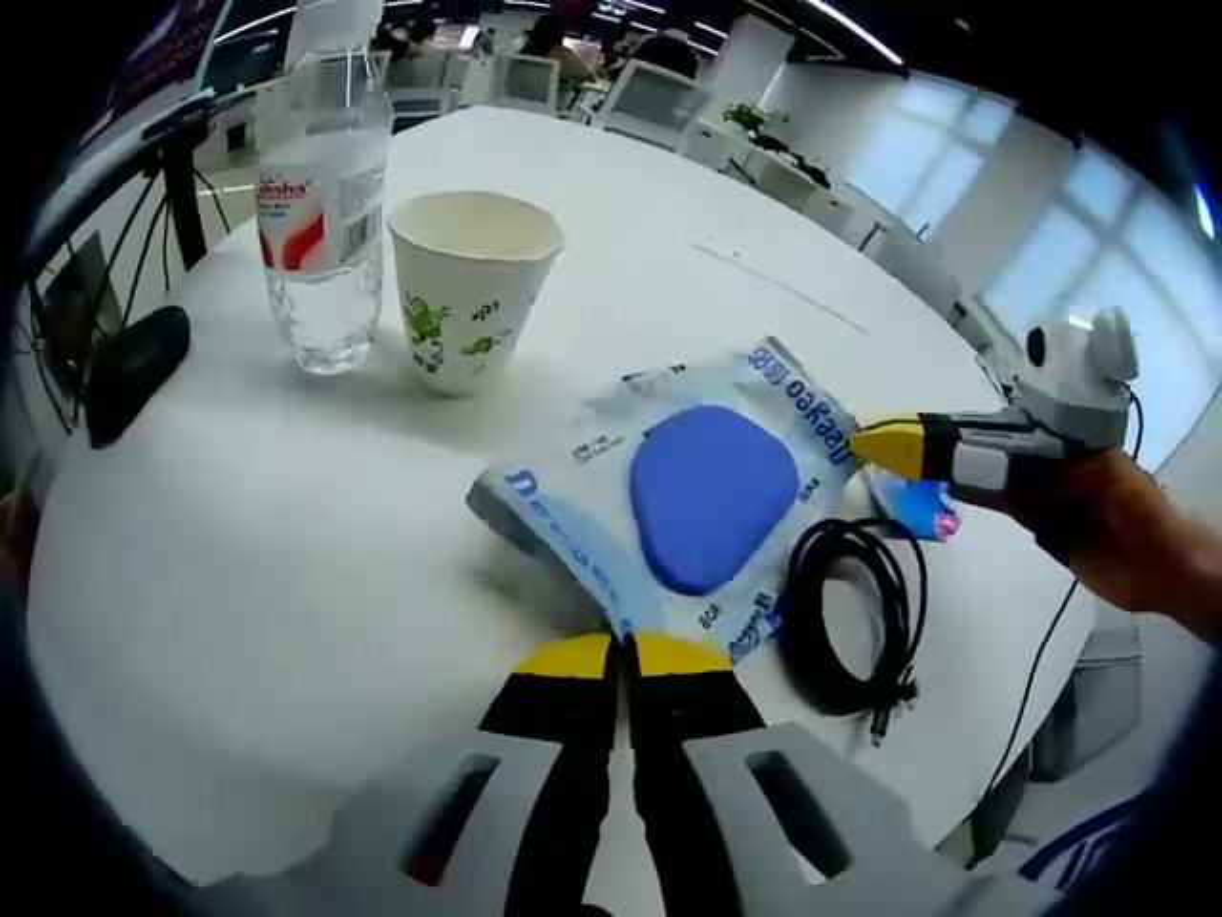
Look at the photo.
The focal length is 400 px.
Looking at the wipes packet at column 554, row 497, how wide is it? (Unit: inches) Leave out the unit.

4.8

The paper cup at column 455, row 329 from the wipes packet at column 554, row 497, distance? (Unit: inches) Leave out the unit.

3.0

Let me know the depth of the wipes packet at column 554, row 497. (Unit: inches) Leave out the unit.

5.4

